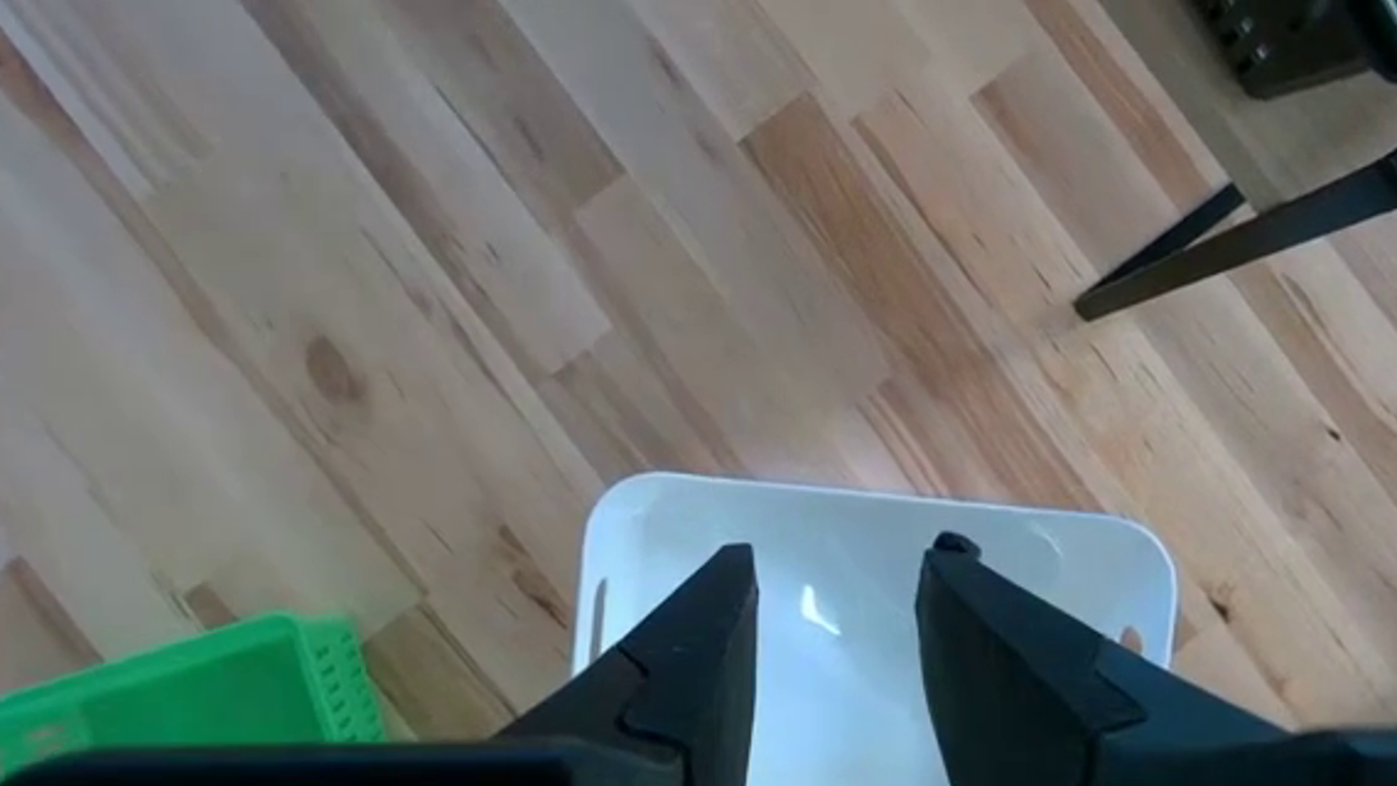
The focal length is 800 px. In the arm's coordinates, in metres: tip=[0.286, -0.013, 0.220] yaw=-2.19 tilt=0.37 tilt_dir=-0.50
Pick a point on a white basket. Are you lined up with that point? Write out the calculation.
White basket: at (875, 620)
Spot straight below the gripper: (817, 487)
Error right in the image ≈ 0.025 m
Error up in the image ≈ -0.057 m
Image right, in the arm's axes = (cos(yaw), sin(yaw)) = (cos(-2.19), sin(-2.19)) = (-0.580, -0.814)
Image up, in the arm's axes = (-sin(yaw), cos(yaw)) = (0.814, -0.580)
Move = error right × image right + error up × image up = 0.025 × (-0.580, -0.814) + (-0.057) × (0.814, -0.580) = (-0.061, 0.013) m
New position = tip + move = (0.286, -0.013) + (-0.061, 0.013) = (0.225, 0.000) m
Distance to move = √((-0.061)² + 0.013²) = 0.062 m
Lined up (within 0.02 m)? 0.062 ≥ 0.02, so no
